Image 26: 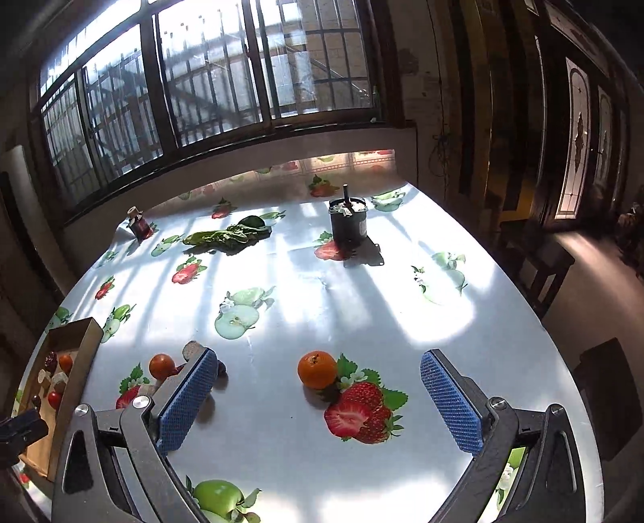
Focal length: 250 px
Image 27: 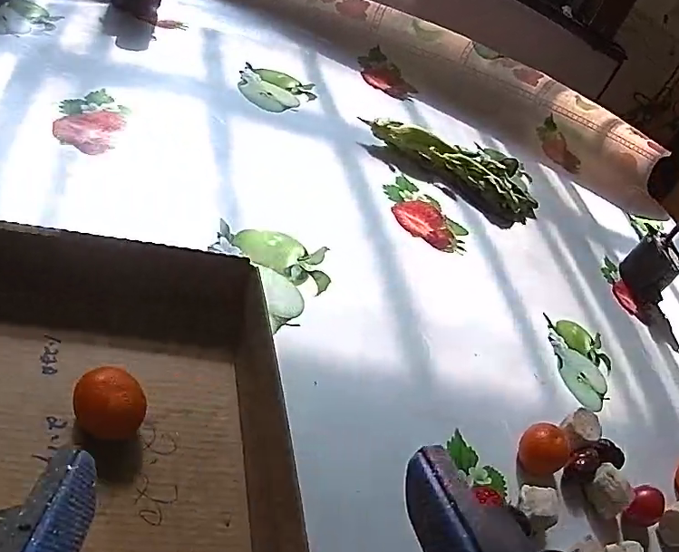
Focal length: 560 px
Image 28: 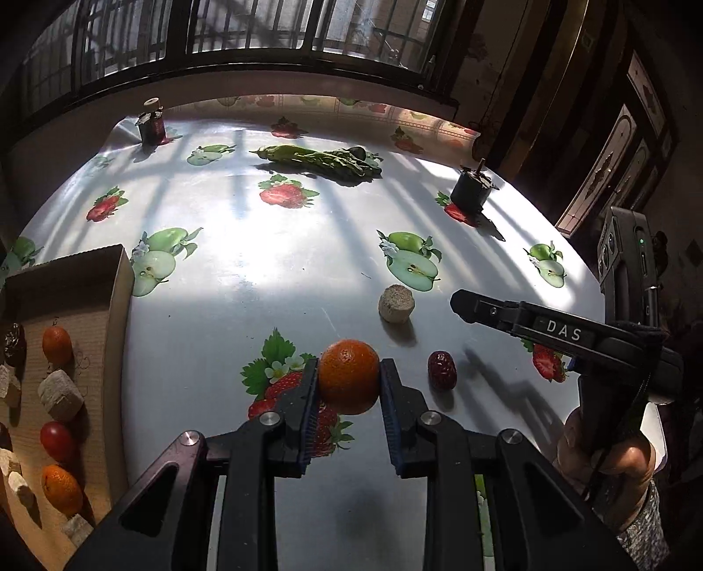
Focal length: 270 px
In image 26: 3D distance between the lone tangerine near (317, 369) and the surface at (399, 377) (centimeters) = 8
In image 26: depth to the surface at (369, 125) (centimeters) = 102
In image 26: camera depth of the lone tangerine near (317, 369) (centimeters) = 20
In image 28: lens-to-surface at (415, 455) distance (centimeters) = 7
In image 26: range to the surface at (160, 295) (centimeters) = 35
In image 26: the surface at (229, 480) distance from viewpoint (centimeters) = 14
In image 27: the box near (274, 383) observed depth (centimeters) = 24
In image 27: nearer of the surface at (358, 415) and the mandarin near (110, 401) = mandarin near (110, 401)
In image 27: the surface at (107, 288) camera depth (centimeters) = 26
